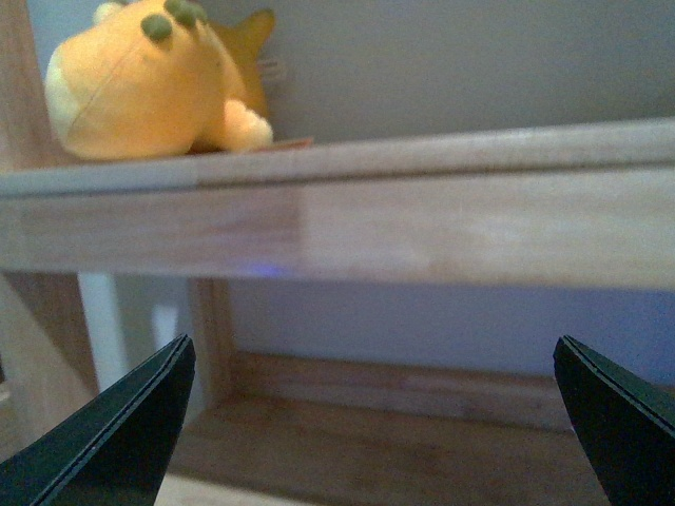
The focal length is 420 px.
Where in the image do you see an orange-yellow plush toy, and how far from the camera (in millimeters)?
(148, 84), 279 millimeters

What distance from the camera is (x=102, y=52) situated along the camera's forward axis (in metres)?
0.270

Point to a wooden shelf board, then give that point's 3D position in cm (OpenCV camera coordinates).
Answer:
[422,211], at (4.2, -2.3, 20.6)

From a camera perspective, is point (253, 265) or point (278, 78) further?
point (278, 78)

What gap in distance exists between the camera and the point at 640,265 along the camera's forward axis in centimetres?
18.3

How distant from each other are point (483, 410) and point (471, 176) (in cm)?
41.6

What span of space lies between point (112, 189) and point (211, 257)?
80 mm

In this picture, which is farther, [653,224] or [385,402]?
[385,402]

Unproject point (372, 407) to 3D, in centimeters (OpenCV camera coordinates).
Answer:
(4.8, 20.4, 57.0)

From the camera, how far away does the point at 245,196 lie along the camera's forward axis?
0.233 m

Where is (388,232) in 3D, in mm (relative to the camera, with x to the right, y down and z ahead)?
(26, -13, 214)

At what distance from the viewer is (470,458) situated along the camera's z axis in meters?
0.464

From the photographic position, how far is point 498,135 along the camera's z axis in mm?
191

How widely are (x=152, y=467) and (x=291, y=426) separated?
1.633ft

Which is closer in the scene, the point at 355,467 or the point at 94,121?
the point at 94,121

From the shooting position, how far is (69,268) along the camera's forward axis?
0.946 ft

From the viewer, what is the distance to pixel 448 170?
200 mm

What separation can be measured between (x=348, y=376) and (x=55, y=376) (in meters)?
0.348

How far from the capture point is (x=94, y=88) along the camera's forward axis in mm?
271
